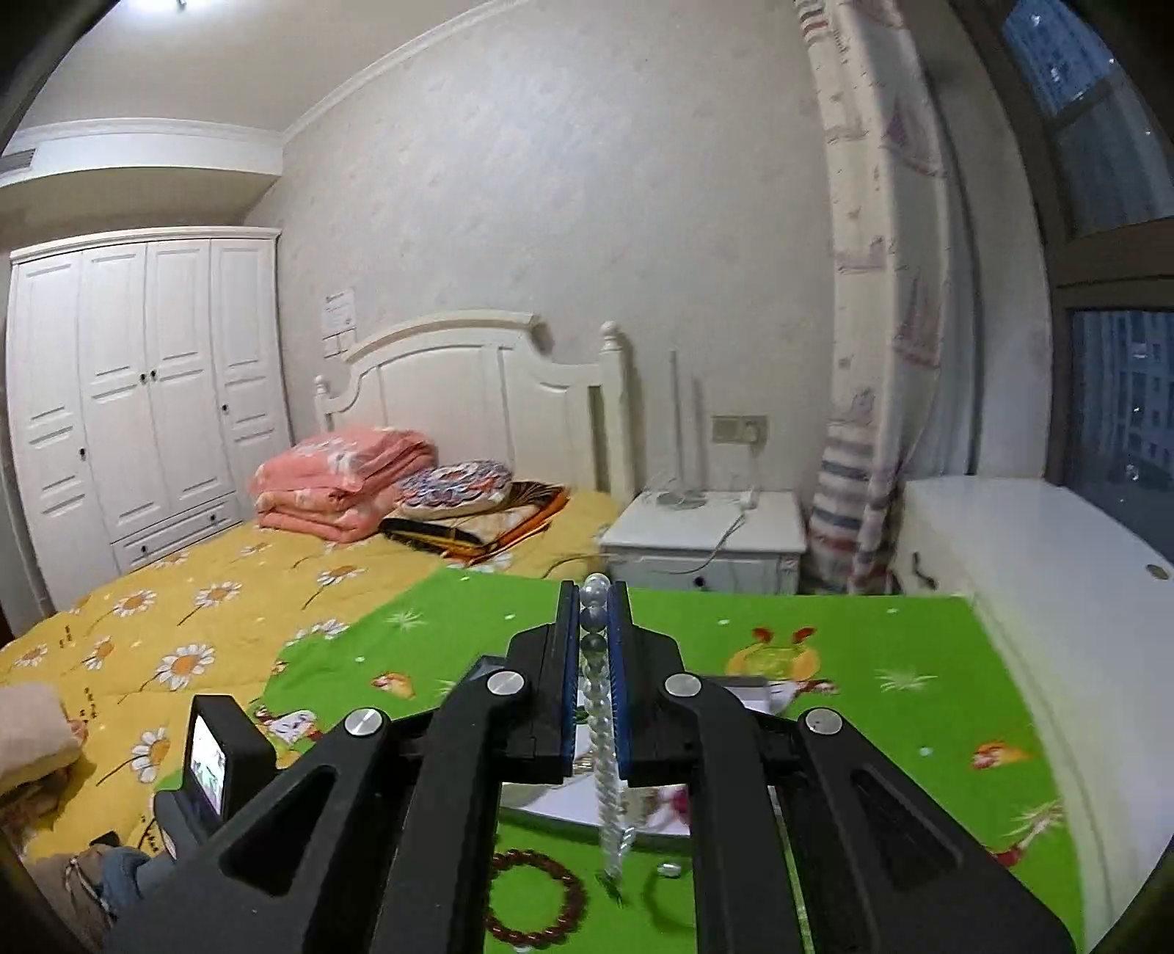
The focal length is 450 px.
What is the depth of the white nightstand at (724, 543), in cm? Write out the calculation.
Physical size ≈ 52.3 cm
Endpoints: (601, 543), (806, 543)
Size in pixels = 806 - 601 = 205 px
Distance = focal length × physical size / size in pixels = 450 × 52.3 / 205 = 114.8 cm
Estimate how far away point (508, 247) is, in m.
1.466
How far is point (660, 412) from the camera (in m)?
1.445
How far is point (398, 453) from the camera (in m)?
1.575
